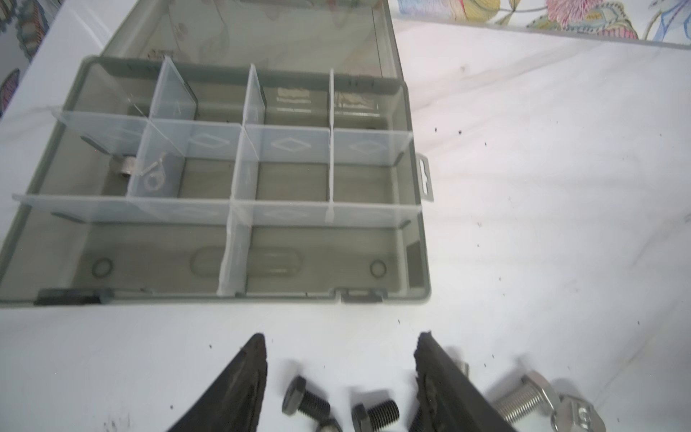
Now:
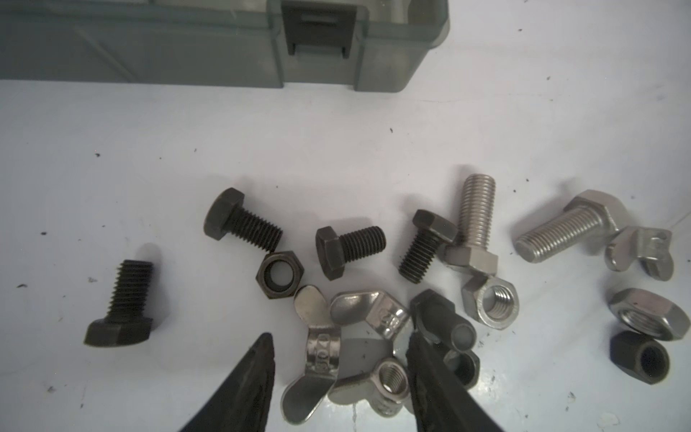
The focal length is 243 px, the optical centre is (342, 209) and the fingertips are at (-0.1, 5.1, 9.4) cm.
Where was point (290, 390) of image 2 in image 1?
out of view
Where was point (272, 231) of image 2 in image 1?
[325, 407]
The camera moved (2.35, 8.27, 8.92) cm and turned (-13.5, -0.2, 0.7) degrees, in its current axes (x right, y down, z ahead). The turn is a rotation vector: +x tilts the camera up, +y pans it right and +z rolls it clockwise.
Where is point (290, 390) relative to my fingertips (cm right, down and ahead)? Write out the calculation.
In image 1: out of view, so can't triangulate
Depth by eye ≈ 11.1 cm
Right of the camera ≈ -2.4 cm
Down from the camera ≈ 7.7 cm
From the fingertips = (right, down, depth) - fingertips = (-2.4, 7.7, 11.1) - (-0.1, 5.1, 9.4) = (-2.3, 2.6, 1.7) cm
Would the fingertips close on that exact spot? no
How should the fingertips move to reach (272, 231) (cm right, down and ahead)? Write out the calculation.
In image 1: (325, 407)
Lens distortion: small, but non-square pixels can throw off triangulation
Depth by eye ≈ 12.0 cm
Right of the camera = (x - centre x) · depth / focal length = (272 - 342) · 12.0 / 243 = -3.5 cm
Down from the camera = (y - centre y) · depth / focal length = (231 - 209) · 12.0 / 243 = 1.1 cm
From the fingertips = (right, down, depth) - fingertips = (-3.5, 1.1, 12.0) - (-0.1, 5.1, 9.4) = (-3.4, -4.0, 2.6) cm
Would the fingertips close on that exact spot? no
